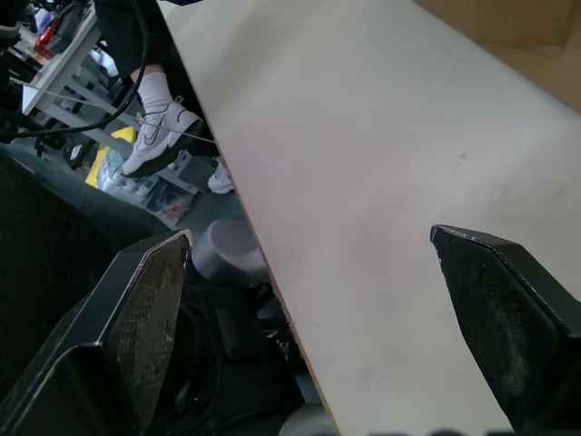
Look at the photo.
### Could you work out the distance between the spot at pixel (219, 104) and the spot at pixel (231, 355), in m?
About 0.237 meters

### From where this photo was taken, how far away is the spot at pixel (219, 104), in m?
About 0.356 meters

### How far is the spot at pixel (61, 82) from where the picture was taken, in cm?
About 101.3 centimeters

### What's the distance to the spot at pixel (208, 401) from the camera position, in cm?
About 27.5 centimeters

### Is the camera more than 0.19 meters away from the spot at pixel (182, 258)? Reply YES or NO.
NO

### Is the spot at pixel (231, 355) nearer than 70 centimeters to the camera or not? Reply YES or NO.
YES

